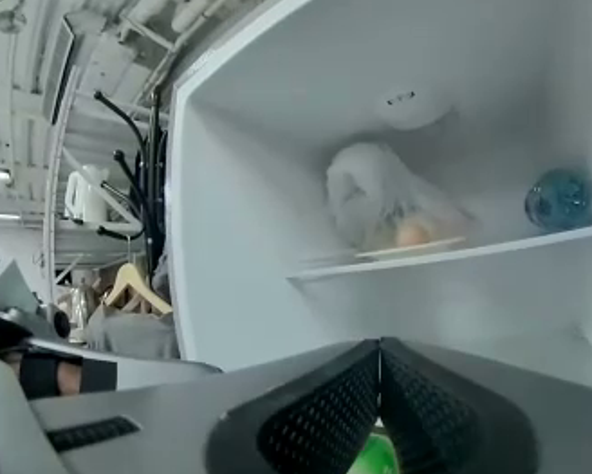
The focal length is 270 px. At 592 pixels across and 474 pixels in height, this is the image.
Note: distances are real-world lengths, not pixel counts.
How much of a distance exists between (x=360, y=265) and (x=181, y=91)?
0.31 metres

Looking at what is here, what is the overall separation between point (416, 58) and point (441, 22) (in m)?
0.06

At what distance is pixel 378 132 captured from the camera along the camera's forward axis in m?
0.40

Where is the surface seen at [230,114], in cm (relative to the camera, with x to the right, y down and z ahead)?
(-9.1, -15.6, 34.7)

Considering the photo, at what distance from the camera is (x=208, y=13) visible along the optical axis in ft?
3.77

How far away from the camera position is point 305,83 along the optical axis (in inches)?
11.51

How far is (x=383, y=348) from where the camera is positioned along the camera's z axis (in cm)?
10.3

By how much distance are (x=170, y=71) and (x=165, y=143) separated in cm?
129.9

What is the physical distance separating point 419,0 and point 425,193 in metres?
0.32

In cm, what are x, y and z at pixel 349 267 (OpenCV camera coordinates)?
(6.4, 3.8, 33.2)

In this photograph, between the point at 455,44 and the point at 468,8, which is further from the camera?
the point at 455,44

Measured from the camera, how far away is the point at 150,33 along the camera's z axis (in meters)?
1.29

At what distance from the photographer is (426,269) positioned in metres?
0.52

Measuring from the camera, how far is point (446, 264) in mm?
492

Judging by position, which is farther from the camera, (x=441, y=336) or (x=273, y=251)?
(x=441, y=336)

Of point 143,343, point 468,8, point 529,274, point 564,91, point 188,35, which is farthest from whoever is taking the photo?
point 188,35

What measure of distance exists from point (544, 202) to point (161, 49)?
200.5cm

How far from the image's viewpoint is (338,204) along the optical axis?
44.8 cm

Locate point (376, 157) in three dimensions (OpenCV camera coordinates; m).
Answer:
(0.118, -0.121, 0.389)

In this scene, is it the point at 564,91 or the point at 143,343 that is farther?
the point at 143,343

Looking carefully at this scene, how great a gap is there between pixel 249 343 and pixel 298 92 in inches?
12.27

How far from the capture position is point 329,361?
3.90 inches

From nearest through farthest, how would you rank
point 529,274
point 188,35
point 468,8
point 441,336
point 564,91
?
point 468,8
point 564,91
point 529,274
point 441,336
point 188,35
